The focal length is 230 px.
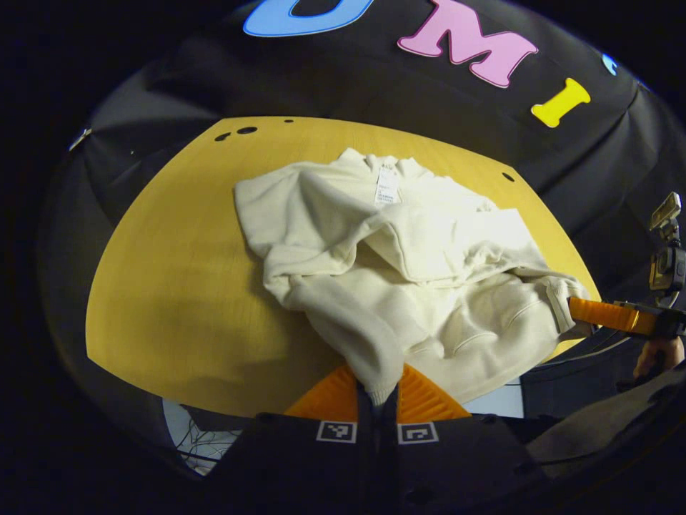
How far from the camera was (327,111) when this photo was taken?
490mm

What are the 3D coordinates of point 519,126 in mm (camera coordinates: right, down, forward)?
(510, -469, 430)

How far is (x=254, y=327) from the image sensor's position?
21.3 centimetres

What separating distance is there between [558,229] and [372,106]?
0.67 m

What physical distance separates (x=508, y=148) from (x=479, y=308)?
0.69 m

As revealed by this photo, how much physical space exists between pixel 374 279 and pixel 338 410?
0.527 ft

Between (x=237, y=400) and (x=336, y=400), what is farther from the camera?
(x=237, y=400)

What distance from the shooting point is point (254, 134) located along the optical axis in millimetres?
462

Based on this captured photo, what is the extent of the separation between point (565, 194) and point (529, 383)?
1.04 meters

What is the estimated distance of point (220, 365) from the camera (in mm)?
182

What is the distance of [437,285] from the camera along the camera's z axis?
0.23 meters

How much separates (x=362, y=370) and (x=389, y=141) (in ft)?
1.95

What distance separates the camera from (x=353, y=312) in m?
0.14

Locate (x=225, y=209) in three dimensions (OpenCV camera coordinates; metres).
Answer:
(-0.179, -0.081, 0.306)

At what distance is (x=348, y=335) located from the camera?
0.431ft

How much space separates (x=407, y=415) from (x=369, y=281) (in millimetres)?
160

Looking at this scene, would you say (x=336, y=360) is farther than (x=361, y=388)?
Yes

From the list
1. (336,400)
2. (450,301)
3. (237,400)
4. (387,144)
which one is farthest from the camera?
(387,144)

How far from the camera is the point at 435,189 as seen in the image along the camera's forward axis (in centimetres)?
39.1

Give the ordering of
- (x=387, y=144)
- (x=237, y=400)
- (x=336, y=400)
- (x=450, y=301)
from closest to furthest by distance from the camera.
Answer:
(x=336, y=400)
(x=237, y=400)
(x=450, y=301)
(x=387, y=144)

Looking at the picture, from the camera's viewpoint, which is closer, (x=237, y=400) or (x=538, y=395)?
(x=237, y=400)

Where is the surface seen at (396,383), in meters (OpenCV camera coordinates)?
(0.025, 0.075, 0.101)

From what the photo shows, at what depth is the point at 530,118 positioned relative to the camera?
0.38 meters
